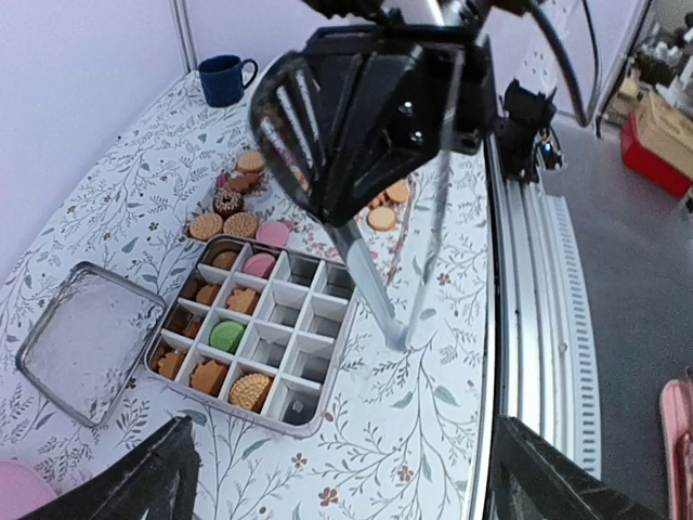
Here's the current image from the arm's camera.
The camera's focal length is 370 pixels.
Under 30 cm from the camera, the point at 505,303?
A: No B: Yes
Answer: A
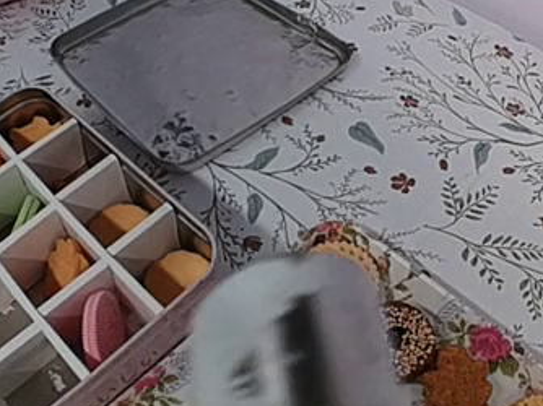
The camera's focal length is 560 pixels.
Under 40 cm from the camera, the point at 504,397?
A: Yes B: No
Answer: A
